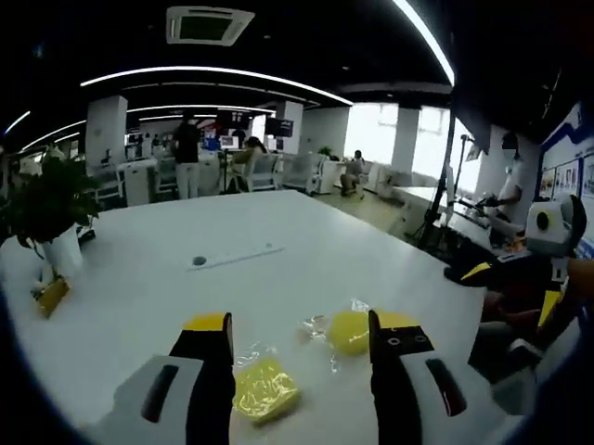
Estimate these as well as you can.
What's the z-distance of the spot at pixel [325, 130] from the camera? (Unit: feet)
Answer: 19.2 feet from the camera.
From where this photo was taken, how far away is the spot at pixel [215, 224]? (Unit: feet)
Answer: Its depth is about 2.2 feet.
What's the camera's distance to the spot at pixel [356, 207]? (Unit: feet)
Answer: About 12.4 feet.
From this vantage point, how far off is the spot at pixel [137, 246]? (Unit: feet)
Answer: Looks like 1.5 feet.
